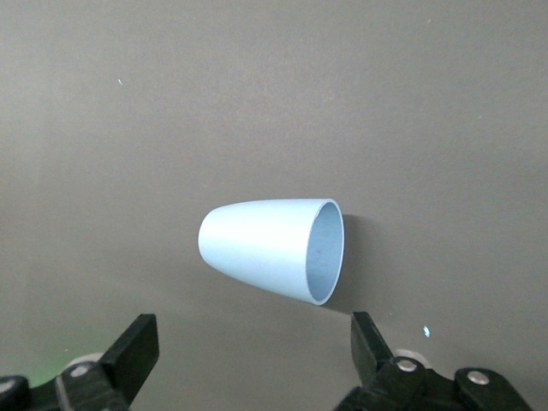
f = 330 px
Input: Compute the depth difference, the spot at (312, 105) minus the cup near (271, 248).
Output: Around 6.3 cm
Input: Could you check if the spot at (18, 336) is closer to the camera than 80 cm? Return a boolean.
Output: True
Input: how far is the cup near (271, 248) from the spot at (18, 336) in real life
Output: Around 46.9 cm
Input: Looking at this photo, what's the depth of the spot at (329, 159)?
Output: Around 28.6 cm
